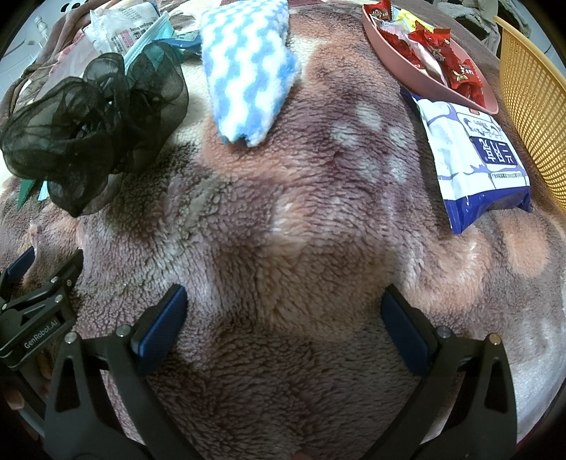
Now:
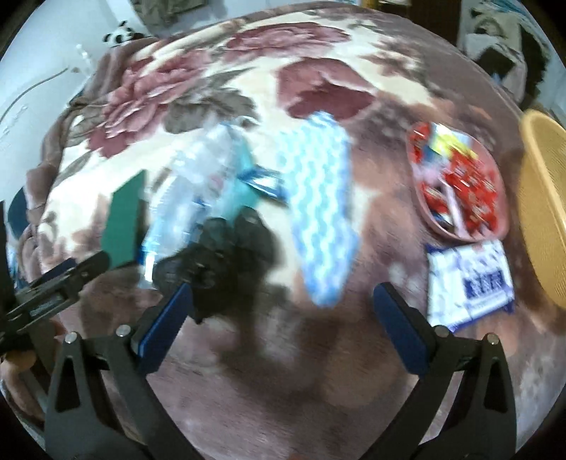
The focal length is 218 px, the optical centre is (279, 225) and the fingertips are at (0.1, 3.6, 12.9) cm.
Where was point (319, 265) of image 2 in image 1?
[234, 77]
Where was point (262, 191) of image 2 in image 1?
[176, 47]
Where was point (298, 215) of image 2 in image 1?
[210, 37]
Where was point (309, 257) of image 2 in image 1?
[218, 71]
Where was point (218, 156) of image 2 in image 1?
[134, 20]
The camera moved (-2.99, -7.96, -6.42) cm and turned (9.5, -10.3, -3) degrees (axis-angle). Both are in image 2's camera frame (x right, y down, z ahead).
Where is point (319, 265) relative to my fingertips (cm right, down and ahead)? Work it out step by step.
Same point in image 1: (234, 77)
Lens distortion: too large to triangulate
Depth ~ 15.4 cm
Right of the camera = (x - centre x) * depth / focal length = (319 - 279) * 15.4 / 218 = 2.8 cm
Down from the camera = (y - centre y) * depth / focal length = (265 - 225) * 15.4 / 218 = 2.8 cm
From the fingertips = (right, down, depth) - fingertips = (2.8, 2.8, 15.4) - (0.1, 3.6, 12.9) = (2.7, -0.8, 2.5) cm
Between the fingers? no
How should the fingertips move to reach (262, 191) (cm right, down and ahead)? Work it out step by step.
Same point in image 1: (176, 47)
Lens distortion: too large to triangulate
Depth ~ 19.8 cm
Right of the camera = (x - centre x) * depth / focal length = (262 - 279) * 19.8 / 218 = -1.5 cm
Down from the camera = (y - centre y) * depth / focal length = (191 - 225) * 19.8 / 218 = -3.1 cm
From the fingertips = (right, down, depth) - fingertips = (-1.5, -3.1, 19.8) - (0.1, 3.6, 12.9) = (-1.6, -6.7, 6.9) cm
Between the fingers? no
